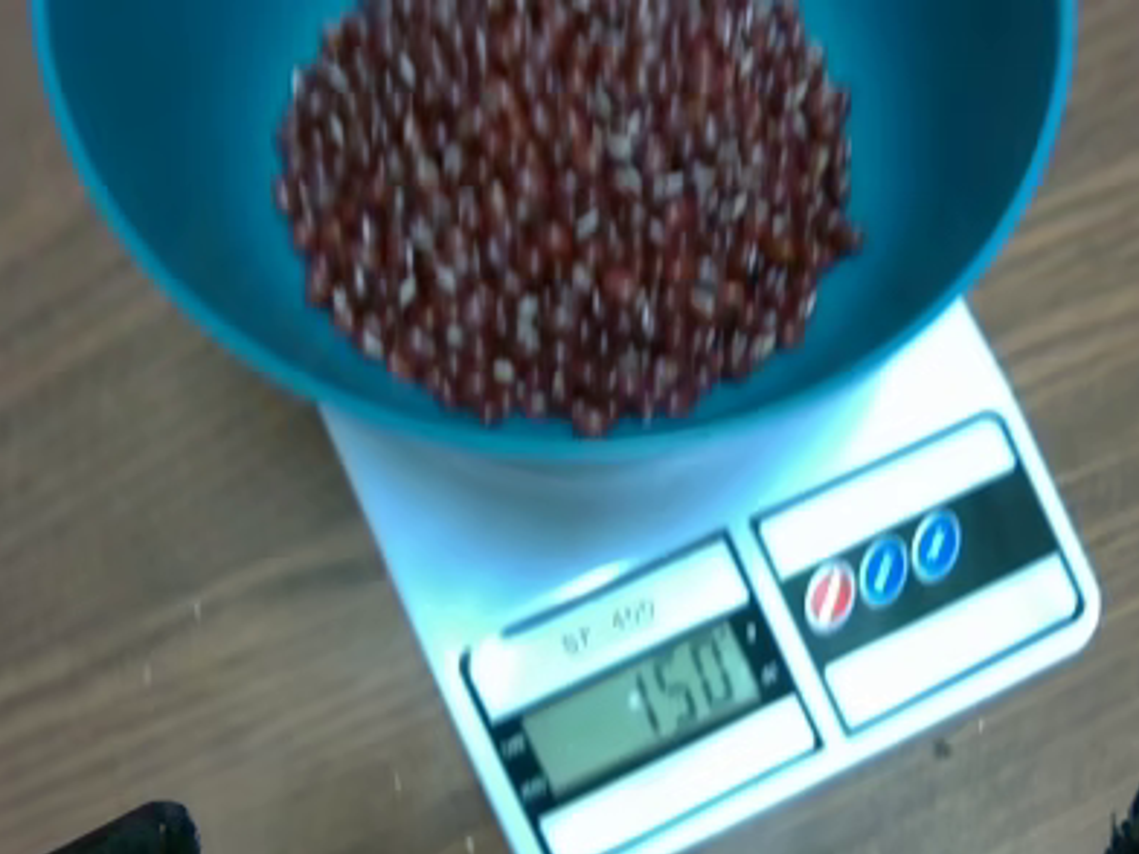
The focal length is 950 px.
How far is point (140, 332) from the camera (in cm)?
24.1
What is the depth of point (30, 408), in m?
0.23
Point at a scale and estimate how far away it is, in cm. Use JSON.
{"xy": [916, 628], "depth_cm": 22.4}
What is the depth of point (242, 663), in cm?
22.8
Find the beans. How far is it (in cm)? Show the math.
Position in the image: (565, 201)
Opposite edges: (286, 217), (849, 217)
Apparent size = 849 - 286 = 563 px
Actual size ≈ 11.9 cm
Distance from the camera = focal length · actual size / apparent size = 950 · 11.9 / 563 = 20.1 cm
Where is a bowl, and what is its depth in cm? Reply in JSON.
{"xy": [172, 201], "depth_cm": 16.2}
